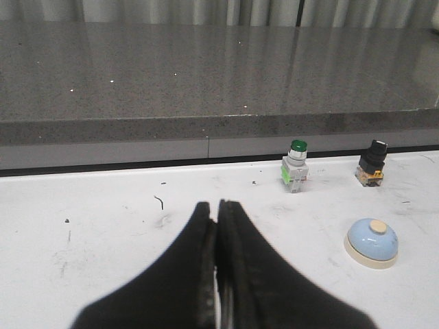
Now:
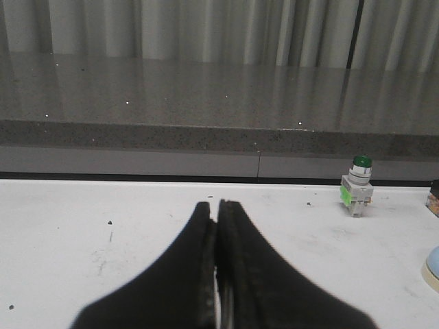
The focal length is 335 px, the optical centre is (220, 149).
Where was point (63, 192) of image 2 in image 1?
[16, 190]
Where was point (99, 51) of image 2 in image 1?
[36, 15]
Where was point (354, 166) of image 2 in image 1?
[292, 151]
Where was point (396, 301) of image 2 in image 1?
[320, 272]
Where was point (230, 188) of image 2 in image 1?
[182, 172]
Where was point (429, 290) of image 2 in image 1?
[348, 259]
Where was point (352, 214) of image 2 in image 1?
[291, 191]
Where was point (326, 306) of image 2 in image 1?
on the gripper
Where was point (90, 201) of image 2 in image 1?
[46, 199]
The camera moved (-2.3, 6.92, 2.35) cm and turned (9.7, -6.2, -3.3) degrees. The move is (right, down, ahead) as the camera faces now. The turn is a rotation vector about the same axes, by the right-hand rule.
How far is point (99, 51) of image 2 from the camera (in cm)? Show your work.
Same point in image 1: (36, 15)
Lens distortion: small
Without the rotation = (36, 15) rotated by (-9.7, 6.2, 3.3) degrees = (94, 74)
Disparity in y = 74 − 51 = 23 px
Pixels from centre = 74 − 149 = -75 px
Depth = (focal length × move down − pixels from centre × move ahead) ÷ disparity = (335 × 6.92 − (-75) × 2.35) ÷ 23 = (2318.2 − (-176.25)) ÷ 23 = 2494.45 ÷ 23 = 108.5 cm
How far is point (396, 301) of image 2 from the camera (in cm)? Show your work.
Same point in image 1: (320, 272)
Lens distortion: small
Without the rotation = (320, 272) rotated by (-9.7, 6.2, 3.3) degrees = (362, 356)
Disparity in y = 356 − 301 = 55 px
Pixels from centre = 356 − 149 = 207 px
Depth = (focal length × move down − pixels from centre × move ahead) ÷ disparity = (335 × 6.92 − 207 × 2.35) ÷ 55 = (2318.2 − 486.45) ÷ 55 = 1831.75 ÷ 55 = 33.3 cm
